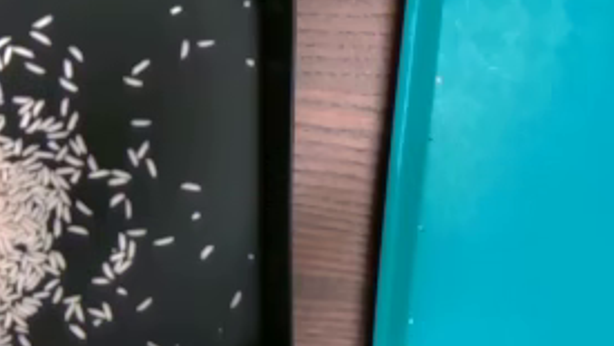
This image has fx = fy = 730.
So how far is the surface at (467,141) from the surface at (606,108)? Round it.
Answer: ~6cm.
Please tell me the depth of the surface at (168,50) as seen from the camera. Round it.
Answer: ~27cm.
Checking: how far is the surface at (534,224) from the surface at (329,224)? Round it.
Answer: ~8cm.
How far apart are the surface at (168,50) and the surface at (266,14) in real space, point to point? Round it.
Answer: ~4cm.
